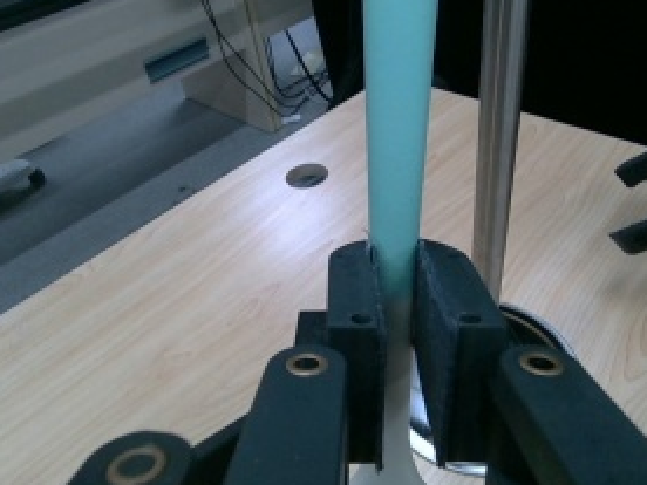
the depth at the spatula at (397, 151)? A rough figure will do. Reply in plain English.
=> Around 9 centimetres.
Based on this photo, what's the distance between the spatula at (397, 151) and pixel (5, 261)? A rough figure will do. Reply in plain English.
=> Estimated: 175 centimetres.
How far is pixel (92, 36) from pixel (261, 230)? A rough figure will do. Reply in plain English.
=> About 112 centimetres, straight-line.
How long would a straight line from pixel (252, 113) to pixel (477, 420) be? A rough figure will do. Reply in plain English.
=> It comes to 199 centimetres.
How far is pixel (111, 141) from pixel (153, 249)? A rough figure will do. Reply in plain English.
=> It's about 168 centimetres.
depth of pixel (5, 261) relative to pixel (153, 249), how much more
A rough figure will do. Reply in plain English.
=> Roughly 102 centimetres farther from the camera.
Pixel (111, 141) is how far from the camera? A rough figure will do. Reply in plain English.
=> I'd estimate 202 centimetres.
